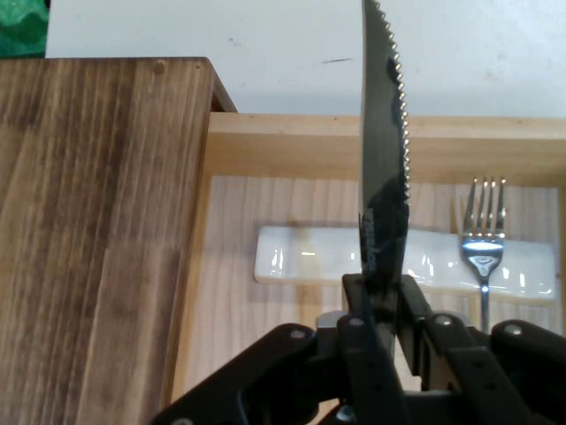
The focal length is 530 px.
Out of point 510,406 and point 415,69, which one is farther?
point 415,69

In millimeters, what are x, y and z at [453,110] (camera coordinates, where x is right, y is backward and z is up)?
(145, -460, 87)

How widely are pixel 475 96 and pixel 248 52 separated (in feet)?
0.689

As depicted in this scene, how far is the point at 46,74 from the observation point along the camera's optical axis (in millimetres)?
374

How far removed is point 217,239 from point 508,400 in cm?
35.7

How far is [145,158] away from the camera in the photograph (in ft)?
1.134

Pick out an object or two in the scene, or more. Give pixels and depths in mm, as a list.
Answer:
- blade (386, 177): 148 mm

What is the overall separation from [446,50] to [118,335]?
36.1cm

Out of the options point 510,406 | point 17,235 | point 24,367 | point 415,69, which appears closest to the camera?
point 510,406

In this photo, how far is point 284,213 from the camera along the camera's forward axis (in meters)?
0.439

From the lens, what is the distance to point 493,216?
0.388 m

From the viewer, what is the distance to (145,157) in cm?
34.6

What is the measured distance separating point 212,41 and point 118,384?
34.0 centimetres

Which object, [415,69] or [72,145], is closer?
[72,145]

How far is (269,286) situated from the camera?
42.2cm

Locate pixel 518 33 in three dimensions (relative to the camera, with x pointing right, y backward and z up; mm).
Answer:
(205, -471, 156)

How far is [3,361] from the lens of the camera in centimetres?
32.2

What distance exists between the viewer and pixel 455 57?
1.554 feet
